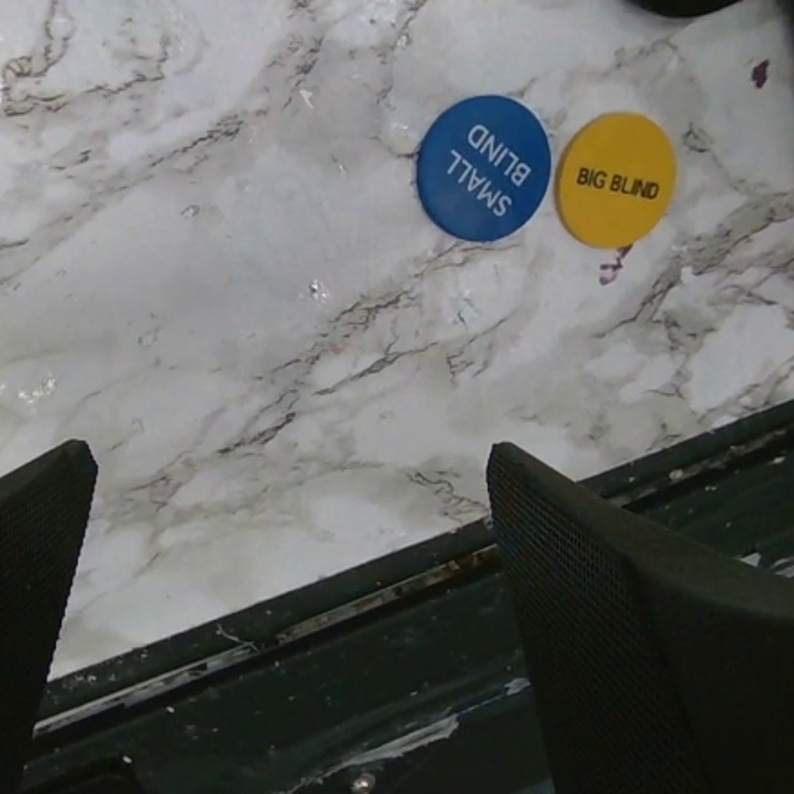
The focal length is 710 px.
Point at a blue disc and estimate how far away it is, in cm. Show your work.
Position in the image: (486, 158)
Edge pixels: (484, 96), (484, 242)
Size in pixels = 242 - 96 = 146 px
Real size ≈ 4.8 cm
Distance from the camera = focal length × real size / size in pixels = 710 × 4.8 / 146 = 23.3 cm
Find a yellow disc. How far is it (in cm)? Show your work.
Position in the image: (619, 167)
Edge pixels: (616, 113), (616, 247)
Size in pixels = 247 - 113 = 134 px
Real size ≈ 4.7 cm
Distance from the camera = focal length × real size / size in pixels = 710 × 4.7 / 134 = 24.9 cm
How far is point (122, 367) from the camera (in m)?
0.237
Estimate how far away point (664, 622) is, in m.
0.075
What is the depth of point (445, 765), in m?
0.322
